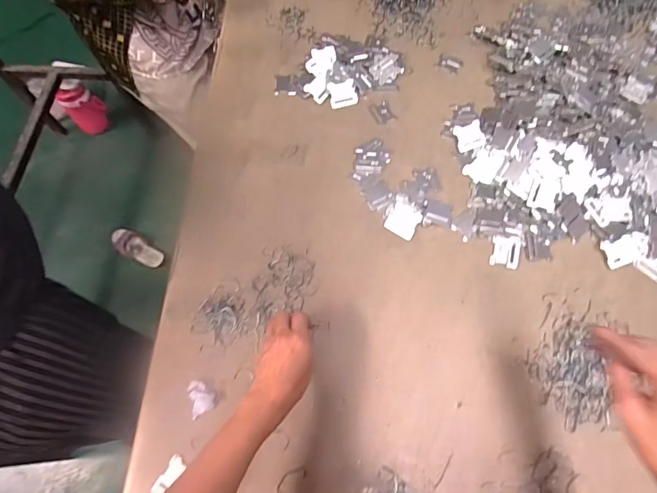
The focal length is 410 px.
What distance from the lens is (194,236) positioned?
0.652m

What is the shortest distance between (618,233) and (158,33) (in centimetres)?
105.6

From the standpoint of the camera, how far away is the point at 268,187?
699mm

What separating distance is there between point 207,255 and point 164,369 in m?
0.173

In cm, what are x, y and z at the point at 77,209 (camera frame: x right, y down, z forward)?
(-100.5, -15.0, 174.4)

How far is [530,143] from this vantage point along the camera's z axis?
0.703 metres

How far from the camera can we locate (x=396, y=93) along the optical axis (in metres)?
0.794

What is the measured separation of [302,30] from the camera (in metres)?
0.875

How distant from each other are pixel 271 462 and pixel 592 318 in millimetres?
515

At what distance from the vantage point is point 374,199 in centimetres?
69.1

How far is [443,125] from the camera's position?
29.94 inches

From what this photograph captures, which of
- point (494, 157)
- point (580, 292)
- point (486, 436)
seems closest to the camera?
point (486, 436)

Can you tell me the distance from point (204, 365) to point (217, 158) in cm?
33.4

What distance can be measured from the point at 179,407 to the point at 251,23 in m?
0.764

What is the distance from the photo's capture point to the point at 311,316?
609 mm

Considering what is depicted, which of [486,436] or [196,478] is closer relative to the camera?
[196,478]

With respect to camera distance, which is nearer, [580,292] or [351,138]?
[580,292]

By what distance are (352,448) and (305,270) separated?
26.2 cm

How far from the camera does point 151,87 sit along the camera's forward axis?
1038 millimetres

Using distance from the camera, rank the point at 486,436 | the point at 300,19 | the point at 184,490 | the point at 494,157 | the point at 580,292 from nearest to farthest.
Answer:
the point at 184,490
the point at 486,436
the point at 580,292
the point at 494,157
the point at 300,19

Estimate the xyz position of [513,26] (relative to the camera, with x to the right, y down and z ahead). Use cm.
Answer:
(40.1, -47.6, 84.7)

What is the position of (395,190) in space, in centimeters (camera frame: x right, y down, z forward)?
(11.9, -9.8, 70.1)

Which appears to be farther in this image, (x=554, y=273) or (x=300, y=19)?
(x=300, y=19)
